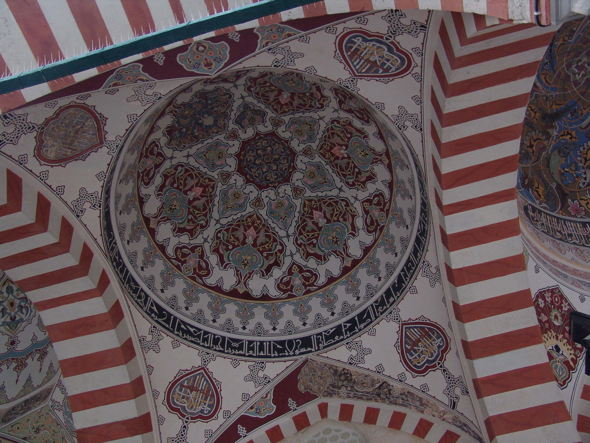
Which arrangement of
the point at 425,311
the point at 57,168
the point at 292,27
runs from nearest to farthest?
the point at 292,27, the point at 57,168, the point at 425,311

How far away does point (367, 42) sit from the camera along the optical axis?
414 centimetres

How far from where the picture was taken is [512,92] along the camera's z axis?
4.29 metres

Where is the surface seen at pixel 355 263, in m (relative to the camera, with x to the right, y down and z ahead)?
(0.72, 0.51, 6.13)

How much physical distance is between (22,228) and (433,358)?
4.34m

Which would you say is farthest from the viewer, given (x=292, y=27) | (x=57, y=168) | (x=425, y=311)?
(x=425, y=311)

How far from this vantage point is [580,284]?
5730 mm

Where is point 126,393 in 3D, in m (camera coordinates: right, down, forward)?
(-1.77, 1.80, 5.38)

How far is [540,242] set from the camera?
5.79 meters

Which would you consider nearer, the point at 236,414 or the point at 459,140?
the point at 459,140

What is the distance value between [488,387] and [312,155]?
10.4 feet

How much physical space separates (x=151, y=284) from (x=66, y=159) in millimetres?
1764

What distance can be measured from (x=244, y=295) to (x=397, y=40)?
345cm

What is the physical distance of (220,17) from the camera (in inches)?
115

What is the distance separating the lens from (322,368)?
19.3 feet

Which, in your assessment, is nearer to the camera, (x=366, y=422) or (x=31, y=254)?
(x=31, y=254)

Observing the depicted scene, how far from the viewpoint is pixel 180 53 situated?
387cm

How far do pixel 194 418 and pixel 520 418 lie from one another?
11.0 ft

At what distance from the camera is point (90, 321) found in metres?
5.34

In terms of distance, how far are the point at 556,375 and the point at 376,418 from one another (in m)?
1.99

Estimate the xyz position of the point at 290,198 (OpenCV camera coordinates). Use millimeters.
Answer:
(-51, -286, 6383)

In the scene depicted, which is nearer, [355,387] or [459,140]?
[459,140]

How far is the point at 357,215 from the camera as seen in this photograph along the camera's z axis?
20.4ft
